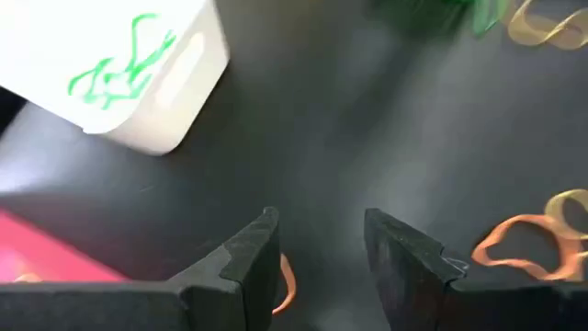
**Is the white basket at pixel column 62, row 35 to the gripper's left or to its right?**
Left.

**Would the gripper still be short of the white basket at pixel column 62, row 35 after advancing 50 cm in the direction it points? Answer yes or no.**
no

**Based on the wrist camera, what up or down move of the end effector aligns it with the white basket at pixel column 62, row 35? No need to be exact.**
Roughly 8 cm up.

